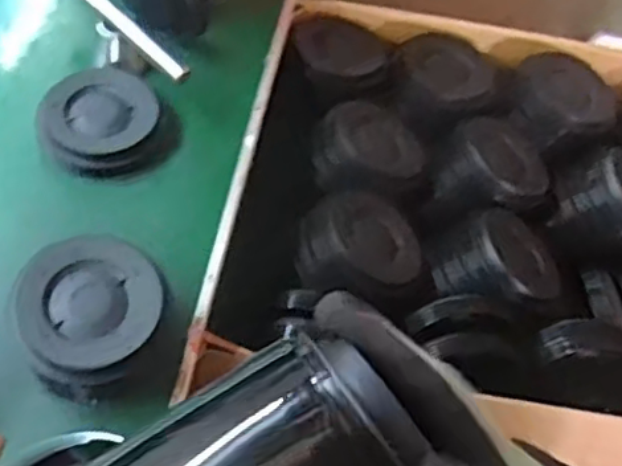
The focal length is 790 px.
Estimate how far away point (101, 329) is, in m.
0.57
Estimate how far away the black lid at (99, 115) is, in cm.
75.5
